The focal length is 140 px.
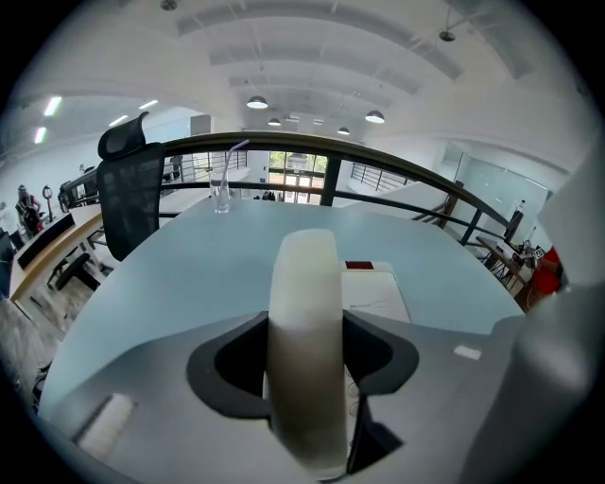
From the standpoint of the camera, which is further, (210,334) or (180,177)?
(180,177)

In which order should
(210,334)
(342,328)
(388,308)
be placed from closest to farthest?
(210,334) → (342,328) → (388,308)

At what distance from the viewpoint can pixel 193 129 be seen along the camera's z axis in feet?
10.249

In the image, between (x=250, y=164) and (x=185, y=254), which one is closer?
(x=185, y=254)

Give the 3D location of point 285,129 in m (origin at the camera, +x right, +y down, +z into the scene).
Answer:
(-0.698, -4.800, 5.218)

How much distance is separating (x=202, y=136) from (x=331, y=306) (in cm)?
76.3

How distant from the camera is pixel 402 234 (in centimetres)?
44.3

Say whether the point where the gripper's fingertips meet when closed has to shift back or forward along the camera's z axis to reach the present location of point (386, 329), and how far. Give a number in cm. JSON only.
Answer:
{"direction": "back", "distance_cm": 4.3}

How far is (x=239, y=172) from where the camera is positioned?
531.1 centimetres

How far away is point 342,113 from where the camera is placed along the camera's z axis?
13.811 ft

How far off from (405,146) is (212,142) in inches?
201.13

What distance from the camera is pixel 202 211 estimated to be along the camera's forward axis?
42.6cm

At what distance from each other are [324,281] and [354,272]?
0.307 ft

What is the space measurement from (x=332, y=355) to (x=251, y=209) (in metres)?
0.471

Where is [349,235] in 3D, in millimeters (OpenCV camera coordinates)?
(133, -11, 390)

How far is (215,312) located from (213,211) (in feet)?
1.219

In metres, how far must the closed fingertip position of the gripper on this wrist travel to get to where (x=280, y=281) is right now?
0.033

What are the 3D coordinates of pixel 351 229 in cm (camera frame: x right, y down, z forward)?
(15.3, -3.3, 42.9)

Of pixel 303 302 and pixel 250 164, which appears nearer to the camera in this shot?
pixel 303 302

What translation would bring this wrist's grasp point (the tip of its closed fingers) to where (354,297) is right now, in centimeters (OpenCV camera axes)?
(5.3, 1.3, 4.2)

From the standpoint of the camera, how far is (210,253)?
10.55 inches

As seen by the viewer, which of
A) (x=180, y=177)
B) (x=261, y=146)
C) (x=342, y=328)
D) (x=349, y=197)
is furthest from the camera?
(x=180, y=177)

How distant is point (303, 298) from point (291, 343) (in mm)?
35

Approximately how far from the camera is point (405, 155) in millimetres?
3389

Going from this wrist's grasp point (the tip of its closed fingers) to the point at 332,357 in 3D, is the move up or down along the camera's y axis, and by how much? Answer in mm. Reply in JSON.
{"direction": "down", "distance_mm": 32}

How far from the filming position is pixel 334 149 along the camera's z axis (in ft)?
1.735

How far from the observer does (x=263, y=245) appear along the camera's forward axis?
0.311 meters
